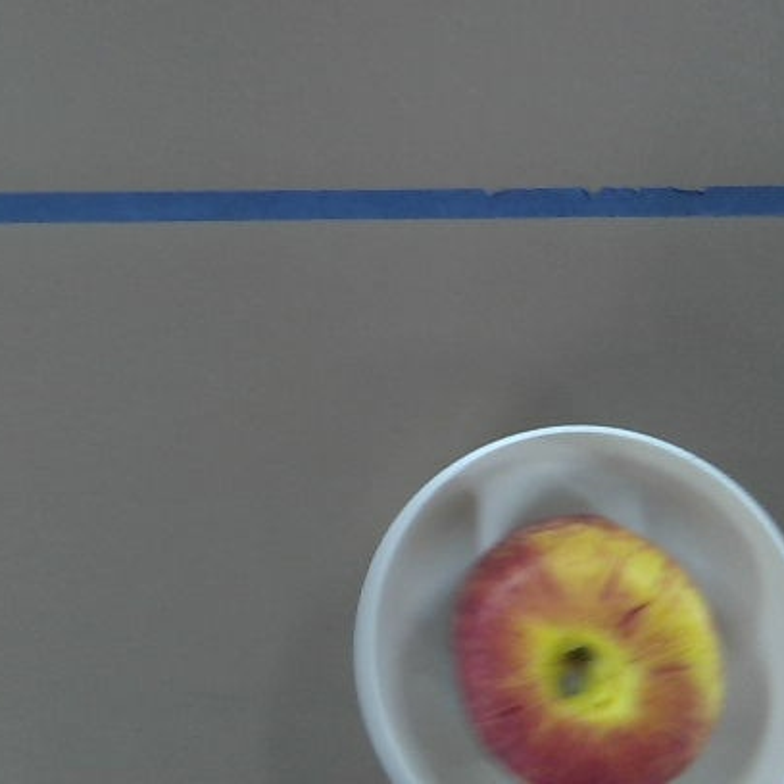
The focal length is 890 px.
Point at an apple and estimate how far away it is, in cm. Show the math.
Location: (588, 660)
Edges: (456, 649), (719, 649)
Size in pixels = 719 - 456 = 263 px
Actual size ~ 7.7 cm
Depth = focal length * actual size / size in pixels = 890 * 7.7 / 263 = 26.1 cm
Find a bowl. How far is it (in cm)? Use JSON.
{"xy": [631, 477], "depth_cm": 29.0}
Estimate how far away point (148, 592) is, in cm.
31.7
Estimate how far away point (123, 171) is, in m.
0.339
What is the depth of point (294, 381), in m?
0.327
